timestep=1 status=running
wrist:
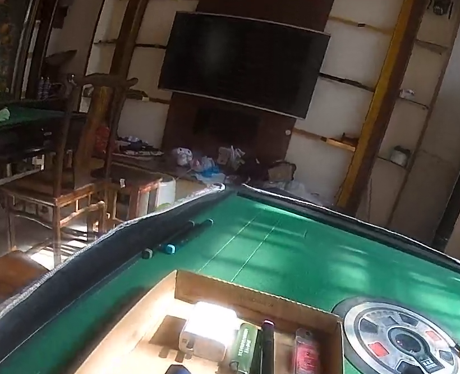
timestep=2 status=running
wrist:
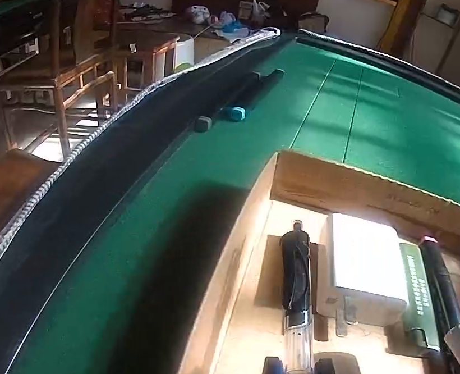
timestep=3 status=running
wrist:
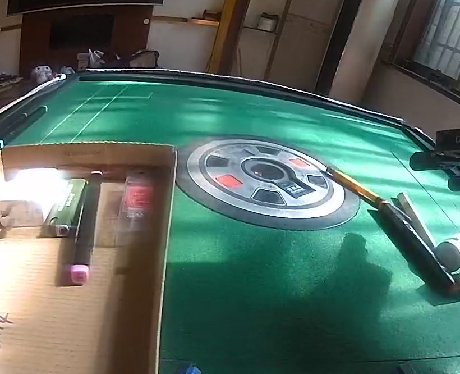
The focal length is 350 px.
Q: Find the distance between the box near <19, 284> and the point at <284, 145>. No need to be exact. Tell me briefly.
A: 0.4 m or so.
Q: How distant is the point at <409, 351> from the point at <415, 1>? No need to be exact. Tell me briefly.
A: Close to 2.4 m.
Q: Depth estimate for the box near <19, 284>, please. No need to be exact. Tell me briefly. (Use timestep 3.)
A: Close to 0.2 m.
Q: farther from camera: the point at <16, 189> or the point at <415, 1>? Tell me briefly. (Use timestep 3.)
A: The point at <415, 1>.
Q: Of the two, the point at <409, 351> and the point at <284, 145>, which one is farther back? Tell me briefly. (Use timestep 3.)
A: The point at <284, 145> is deeper.
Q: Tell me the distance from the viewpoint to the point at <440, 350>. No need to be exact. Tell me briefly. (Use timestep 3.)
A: Close to 0.2 m.
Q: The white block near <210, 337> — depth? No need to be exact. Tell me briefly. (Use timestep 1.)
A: I'd say 0.3 m.
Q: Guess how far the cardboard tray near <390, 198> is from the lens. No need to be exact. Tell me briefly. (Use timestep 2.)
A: It's about 0.2 m away.
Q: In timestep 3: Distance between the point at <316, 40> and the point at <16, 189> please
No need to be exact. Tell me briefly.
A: Somewhere around 2.3 m.
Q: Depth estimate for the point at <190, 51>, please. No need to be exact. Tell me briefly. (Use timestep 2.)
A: I'd say 1.9 m.
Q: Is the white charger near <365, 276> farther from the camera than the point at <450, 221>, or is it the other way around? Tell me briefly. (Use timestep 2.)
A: The point at <450, 221> is the farther one.
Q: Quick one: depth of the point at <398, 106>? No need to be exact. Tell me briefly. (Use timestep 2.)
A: The point at <398, 106> sits about 0.4 m away.
